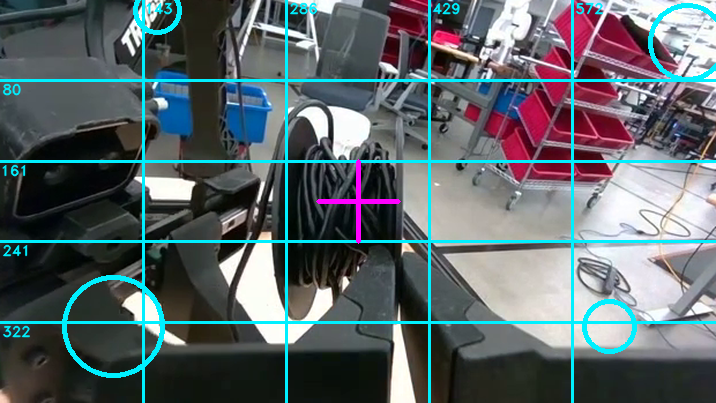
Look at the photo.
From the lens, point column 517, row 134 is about 3.1 meters away.
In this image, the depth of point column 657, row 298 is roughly 2.4 meters.
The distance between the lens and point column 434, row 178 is 3.2 meters.
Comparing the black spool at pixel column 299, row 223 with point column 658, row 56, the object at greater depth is point column 658, row 56.
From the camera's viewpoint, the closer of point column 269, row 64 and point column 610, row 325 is point column 610, row 325.
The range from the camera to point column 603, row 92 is 2.8 meters.
